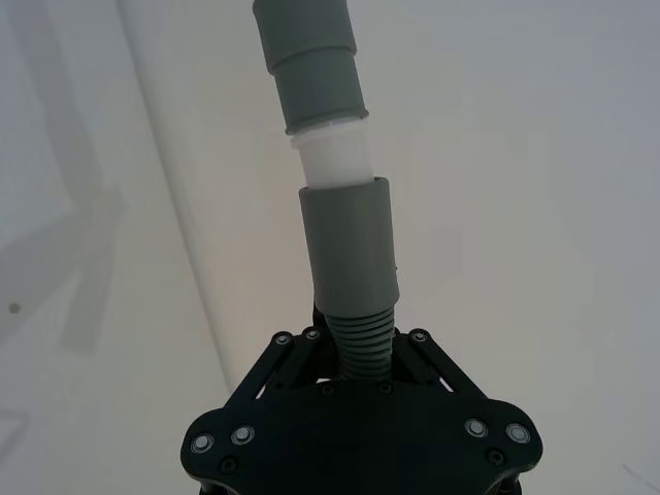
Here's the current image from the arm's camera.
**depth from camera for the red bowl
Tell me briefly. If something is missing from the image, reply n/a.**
n/a

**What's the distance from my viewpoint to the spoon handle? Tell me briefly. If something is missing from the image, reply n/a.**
n/a

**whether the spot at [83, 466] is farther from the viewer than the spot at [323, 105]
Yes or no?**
Yes

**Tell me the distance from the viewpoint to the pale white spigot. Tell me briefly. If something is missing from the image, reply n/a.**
13.0 cm.

